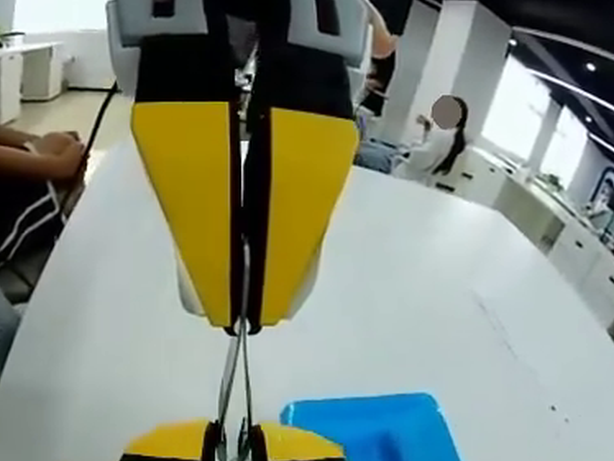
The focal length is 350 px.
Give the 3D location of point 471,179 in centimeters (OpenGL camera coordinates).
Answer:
(177.8, 56.8, -340.3)

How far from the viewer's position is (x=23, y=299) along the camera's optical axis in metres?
0.54

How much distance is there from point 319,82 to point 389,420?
0.773 feet

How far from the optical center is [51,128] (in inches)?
93.37

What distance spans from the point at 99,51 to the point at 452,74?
437.7 cm

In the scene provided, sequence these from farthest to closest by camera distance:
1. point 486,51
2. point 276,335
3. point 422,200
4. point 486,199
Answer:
point 486,51, point 486,199, point 422,200, point 276,335

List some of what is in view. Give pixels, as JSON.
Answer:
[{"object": "thin metal tweezers", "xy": [235, 387]}]

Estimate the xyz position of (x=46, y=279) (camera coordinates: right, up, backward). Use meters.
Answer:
(-0.234, -0.041, -0.249)

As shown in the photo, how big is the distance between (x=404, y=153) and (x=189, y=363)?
2.24 metres

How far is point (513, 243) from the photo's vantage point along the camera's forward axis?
856mm

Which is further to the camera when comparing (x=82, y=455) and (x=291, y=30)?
(x=82, y=455)

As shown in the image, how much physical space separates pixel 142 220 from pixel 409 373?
1.120 feet

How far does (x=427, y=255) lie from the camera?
0.56 m

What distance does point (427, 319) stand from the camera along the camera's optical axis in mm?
403

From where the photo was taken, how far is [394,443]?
0.751 feet

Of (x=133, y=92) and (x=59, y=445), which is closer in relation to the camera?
(x=133, y=92)

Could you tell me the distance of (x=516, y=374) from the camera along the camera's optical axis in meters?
0.37

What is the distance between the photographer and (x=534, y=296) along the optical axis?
613mm
